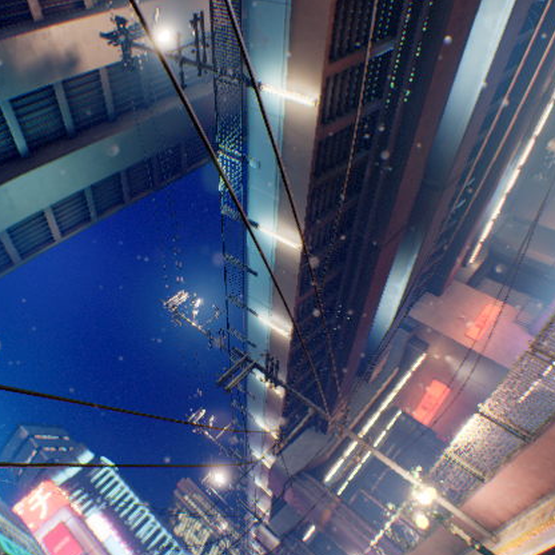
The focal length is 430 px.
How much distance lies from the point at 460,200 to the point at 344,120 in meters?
22.2

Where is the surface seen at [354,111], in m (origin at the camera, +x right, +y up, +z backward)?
(2.26, 5.11, -14.18)

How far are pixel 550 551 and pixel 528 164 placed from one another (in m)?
49.0

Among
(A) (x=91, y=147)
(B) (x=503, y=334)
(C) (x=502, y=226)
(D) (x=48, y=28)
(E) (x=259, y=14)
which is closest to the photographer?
(E) (x=259, y=14)

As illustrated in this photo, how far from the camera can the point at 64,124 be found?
21777 mm

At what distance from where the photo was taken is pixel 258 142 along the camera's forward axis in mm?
14150

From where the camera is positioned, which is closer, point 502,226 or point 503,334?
point 503,334

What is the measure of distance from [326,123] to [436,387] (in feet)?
105

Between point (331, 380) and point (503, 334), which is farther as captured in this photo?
point (503, 334)

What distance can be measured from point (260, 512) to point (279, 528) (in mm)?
2108

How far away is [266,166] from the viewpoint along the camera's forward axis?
1449cm

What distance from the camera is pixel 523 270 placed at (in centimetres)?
4420

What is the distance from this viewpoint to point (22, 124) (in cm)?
2000

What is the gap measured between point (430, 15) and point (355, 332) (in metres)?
13.3

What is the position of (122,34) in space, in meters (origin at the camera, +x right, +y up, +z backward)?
(-5.98, 9.18, -16.20)

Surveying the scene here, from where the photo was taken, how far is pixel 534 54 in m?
26.4

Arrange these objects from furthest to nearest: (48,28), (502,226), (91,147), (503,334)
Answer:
(502,226) > (503,334) > (91,147) > (48,28)

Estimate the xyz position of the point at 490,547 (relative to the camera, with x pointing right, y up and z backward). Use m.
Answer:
(5.93, -7.71, -12.55)

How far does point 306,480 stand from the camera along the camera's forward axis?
89.6 ft

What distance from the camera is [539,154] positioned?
49.1 metres

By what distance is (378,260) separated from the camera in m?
18.6

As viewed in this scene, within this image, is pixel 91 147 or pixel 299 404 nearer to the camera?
pixel 91 147

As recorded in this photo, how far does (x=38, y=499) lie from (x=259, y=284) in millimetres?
44995
